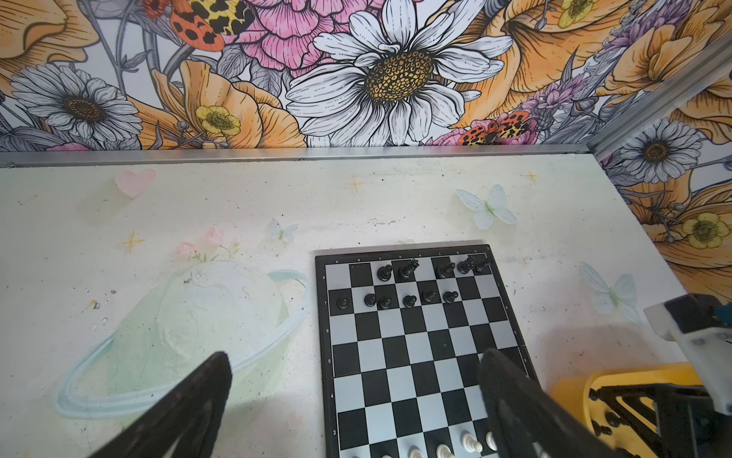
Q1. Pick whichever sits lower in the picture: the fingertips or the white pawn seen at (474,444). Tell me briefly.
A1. In the picture, the white pawn seen at (474,444) appears lower than the fingertips.

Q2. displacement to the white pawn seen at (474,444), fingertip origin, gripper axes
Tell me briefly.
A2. Looks like 136 mm right, 257 mm down and 93 mm forward.

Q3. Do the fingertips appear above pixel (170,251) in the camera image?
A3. No.

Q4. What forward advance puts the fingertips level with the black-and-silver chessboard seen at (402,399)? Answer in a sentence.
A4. That'd be 121 mm.

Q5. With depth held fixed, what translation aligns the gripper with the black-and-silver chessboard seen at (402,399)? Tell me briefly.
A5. Approximately 56 mm right and 226 mm down.

